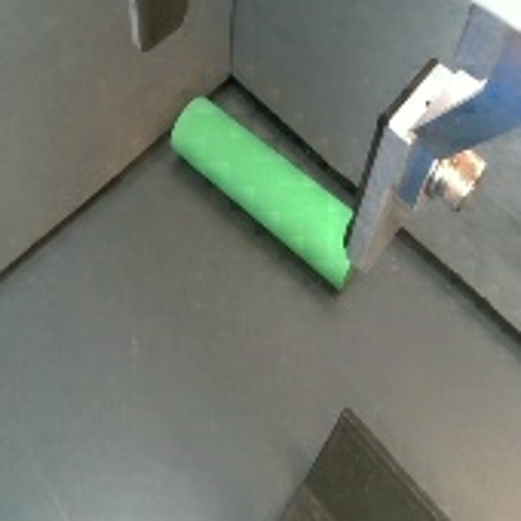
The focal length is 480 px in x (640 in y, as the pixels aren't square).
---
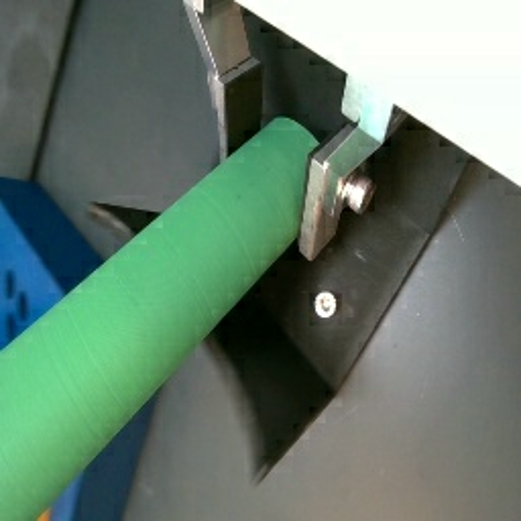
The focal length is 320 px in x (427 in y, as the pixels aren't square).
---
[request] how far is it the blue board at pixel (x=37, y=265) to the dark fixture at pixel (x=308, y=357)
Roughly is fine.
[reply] Approximately 203 millimetres
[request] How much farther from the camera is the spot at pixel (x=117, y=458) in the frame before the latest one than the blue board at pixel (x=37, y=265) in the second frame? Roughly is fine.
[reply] 41 millimetres
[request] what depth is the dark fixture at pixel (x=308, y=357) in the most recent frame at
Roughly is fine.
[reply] Approximately 165 millimetres
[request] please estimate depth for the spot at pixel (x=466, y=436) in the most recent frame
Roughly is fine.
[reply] Approximately 134 millimetres
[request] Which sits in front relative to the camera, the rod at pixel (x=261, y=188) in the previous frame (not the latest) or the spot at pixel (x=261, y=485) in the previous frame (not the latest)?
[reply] The spot at pixel (x=261, y=485) in the previous frame (not the latest)
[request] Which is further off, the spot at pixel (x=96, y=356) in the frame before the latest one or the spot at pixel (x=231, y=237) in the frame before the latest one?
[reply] The spot at pixel (x=231, y=237) in the frame before the latest one
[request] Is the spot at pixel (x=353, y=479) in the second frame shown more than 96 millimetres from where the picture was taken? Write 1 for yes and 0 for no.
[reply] 1
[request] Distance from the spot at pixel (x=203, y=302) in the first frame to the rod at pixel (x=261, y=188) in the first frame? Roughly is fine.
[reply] Approximately 70 millimetres
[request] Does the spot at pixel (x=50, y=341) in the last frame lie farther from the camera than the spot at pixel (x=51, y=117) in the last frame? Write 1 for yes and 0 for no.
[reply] 0
